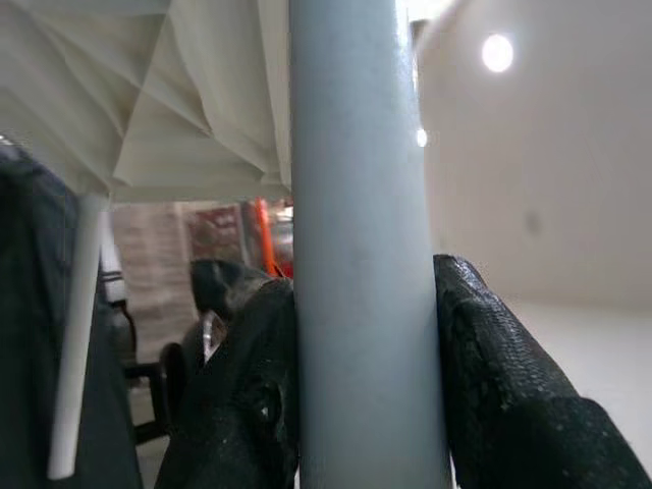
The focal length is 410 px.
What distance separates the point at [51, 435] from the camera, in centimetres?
49.5 centimetres
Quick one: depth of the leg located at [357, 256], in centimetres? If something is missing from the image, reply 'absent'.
7.4 centimetres
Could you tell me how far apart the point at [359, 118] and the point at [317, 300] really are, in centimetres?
3.5 centimetres
